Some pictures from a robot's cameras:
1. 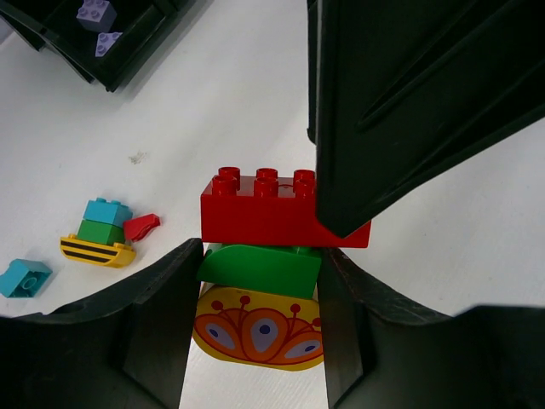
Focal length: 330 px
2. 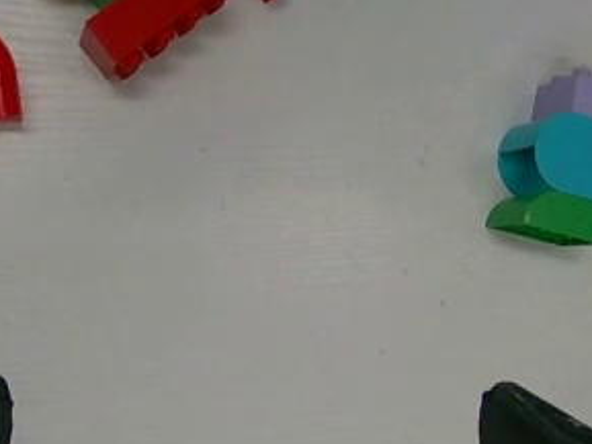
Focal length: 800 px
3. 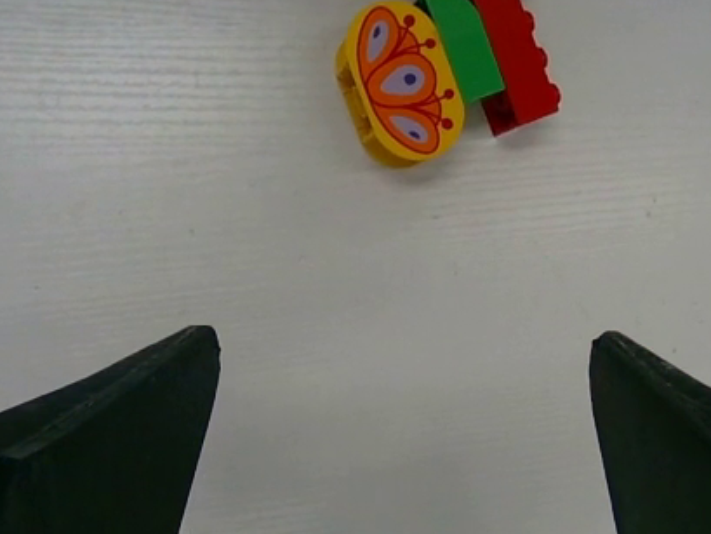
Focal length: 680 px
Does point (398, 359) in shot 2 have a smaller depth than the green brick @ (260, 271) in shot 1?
no
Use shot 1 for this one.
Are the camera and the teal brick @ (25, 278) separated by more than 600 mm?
no
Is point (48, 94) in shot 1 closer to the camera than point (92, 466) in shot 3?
no
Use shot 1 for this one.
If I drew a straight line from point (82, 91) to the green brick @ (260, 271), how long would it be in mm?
about 379 mm
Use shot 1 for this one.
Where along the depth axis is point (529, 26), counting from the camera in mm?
about 66 mm
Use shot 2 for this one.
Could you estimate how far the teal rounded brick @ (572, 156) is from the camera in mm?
about 381 mm
